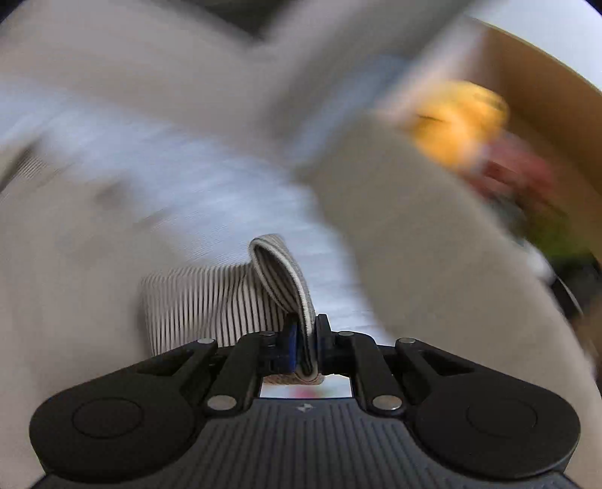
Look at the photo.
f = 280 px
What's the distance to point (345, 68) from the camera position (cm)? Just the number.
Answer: 125.9
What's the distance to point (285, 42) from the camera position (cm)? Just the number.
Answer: 114.0
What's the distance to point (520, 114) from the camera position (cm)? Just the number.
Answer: 83.8
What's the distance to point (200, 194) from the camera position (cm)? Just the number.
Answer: 48.2
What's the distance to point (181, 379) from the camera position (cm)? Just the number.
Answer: 6.1
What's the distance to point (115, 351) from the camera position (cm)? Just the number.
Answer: 20.7
